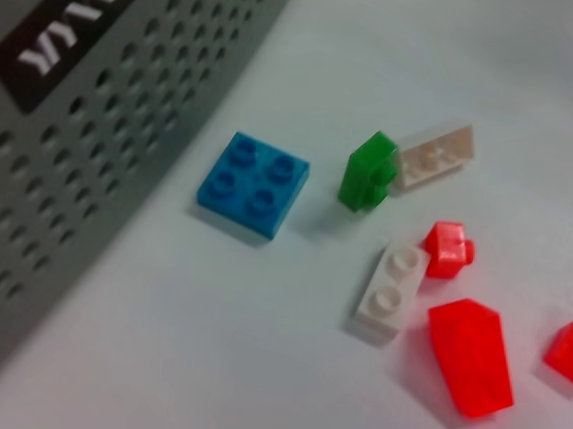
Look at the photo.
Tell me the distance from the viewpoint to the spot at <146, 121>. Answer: 7.5 inches
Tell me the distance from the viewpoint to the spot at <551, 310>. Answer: 8.8 inches
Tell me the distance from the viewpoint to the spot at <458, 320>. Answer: 8.0 inches
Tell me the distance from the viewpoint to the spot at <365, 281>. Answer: 8.8 inches
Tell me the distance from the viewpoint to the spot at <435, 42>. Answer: 10.8 inches
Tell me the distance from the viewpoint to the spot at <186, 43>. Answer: 7.4 inches
